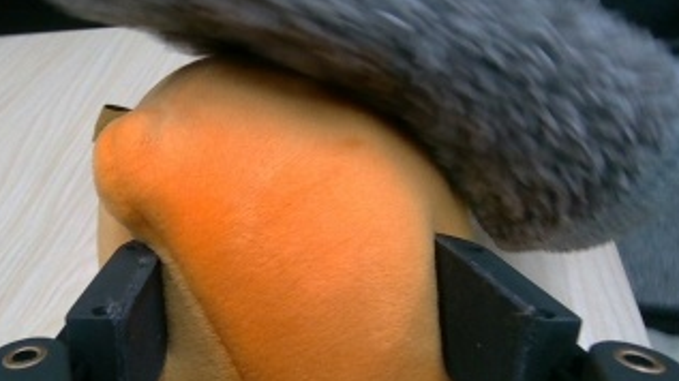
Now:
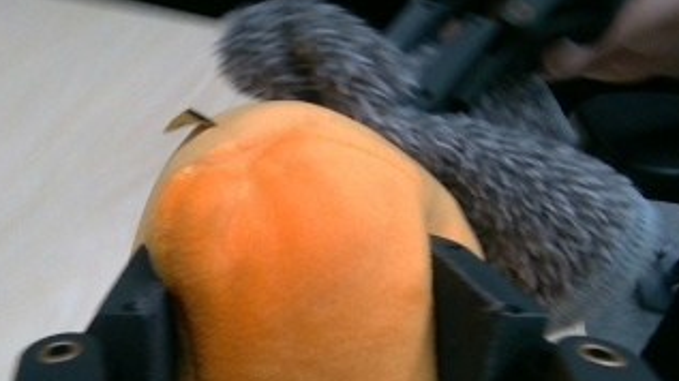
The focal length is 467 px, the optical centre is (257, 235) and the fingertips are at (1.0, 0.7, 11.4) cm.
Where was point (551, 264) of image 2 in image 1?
[545, 193]
